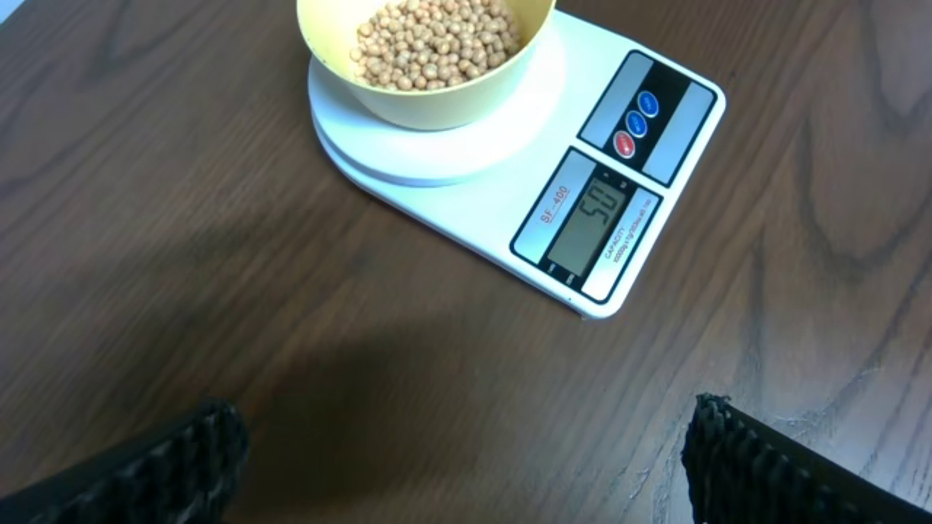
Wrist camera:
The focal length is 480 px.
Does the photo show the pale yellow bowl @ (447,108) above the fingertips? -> Yes
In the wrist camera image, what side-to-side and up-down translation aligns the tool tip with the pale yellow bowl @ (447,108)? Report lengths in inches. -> Left 0.4 inches, up 1.6 inches
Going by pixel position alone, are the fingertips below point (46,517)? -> No
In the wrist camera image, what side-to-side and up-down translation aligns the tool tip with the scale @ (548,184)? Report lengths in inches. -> Right 1.6 inches, up 0.0 inches
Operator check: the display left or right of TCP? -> Right
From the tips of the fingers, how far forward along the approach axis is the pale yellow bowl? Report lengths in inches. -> 6.0 inches
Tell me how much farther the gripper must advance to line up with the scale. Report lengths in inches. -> 6.7 inches
